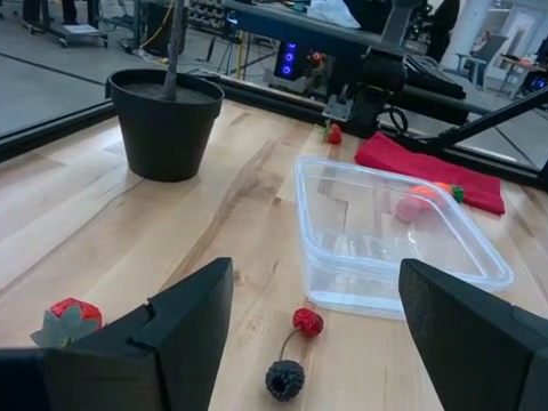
Prompt: What's the z-distance of point 418,271 from the camera (metres)?
Response: Approx. 0.093 meters

Prompt: How far do you reckon point 484,41 is from point 148,250 (metres)?
Response: Approx. 3.845 meters

Prompt: How much distance lies between point 412,357 and point 270,325, point to point (metres)?
Response: Approx. 0.111 meters

Prompt: Tell me the distance from the viewpoint to point 270,325. I need it in metres.
Response: Approx. 0.279 meters

Prompt: Report the point-to-point distance between point 87,176 and point 418,271. I need it in metres.
Response: Approx. 0.388 meters

Prompt: Depth estimate for point 412,357, please. I need it in metres.
Response: Approx. 0.274 meters

Prompt: Is point 148,250 more in the foreground than point 484,41? (Y/N)
Response: Y

Prompt: i need the depth for point 87,176
I need it in metres.
Response: Approx. 0.398 meters

